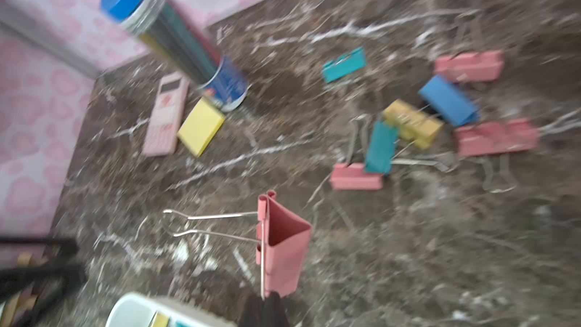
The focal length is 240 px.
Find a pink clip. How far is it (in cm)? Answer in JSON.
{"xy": [487, 138], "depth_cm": 21.9}
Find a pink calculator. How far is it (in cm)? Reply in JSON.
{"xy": [167, 111], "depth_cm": 47.5}
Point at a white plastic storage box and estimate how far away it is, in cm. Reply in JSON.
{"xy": [131, 315], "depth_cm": 34.2}
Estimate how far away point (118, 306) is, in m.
0.324
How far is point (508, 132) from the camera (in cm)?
21.4
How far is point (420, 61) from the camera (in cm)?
28.2
